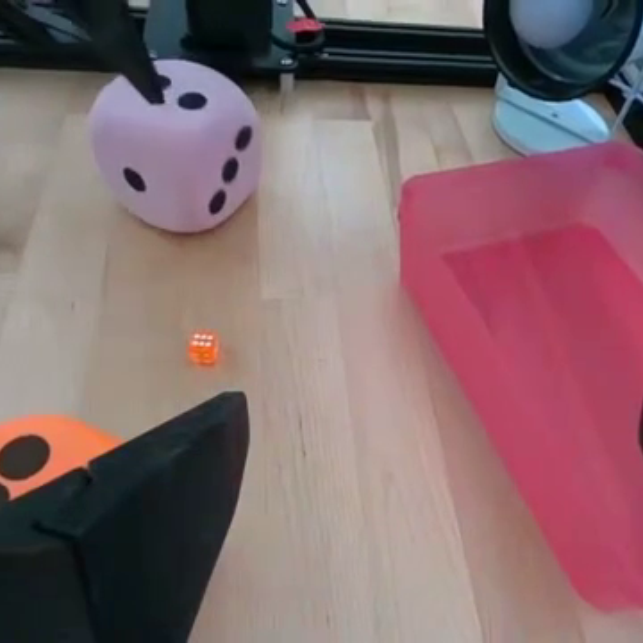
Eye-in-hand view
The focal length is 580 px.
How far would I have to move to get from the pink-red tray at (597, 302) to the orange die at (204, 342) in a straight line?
25.5 centimetres.
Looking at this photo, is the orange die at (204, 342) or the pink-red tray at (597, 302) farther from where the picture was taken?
The pink-red tray.
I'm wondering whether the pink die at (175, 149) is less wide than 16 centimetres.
Yep.
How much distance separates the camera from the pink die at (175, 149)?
33.1 centimetres.
